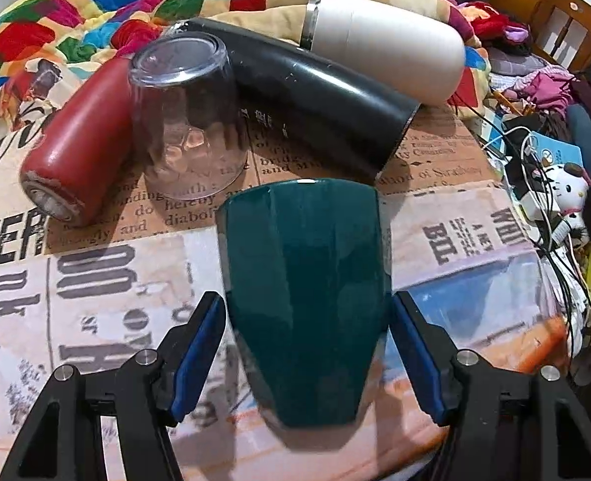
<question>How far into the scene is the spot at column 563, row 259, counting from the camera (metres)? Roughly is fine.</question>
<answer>Looks like 0.38m.</answer>
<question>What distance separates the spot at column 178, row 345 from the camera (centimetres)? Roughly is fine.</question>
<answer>Maybe 8cm.</answer>
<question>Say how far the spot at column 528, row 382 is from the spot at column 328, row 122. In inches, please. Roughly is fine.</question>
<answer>It's about 6in.</answer>
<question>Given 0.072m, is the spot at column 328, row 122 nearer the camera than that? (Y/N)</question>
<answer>N.</answer>
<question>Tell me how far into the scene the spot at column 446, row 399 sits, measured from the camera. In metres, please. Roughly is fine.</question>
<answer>Somewhere near 0.06m.</answer>
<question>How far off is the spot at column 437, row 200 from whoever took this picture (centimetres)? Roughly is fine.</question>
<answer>20cm from the camera.</answer>
